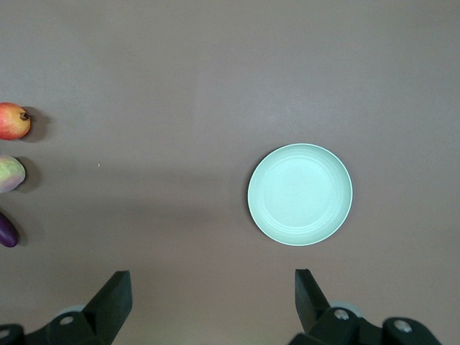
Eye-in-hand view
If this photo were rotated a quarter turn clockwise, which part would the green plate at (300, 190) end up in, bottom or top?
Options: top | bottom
bottom

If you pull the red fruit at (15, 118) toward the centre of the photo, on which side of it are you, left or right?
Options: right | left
right

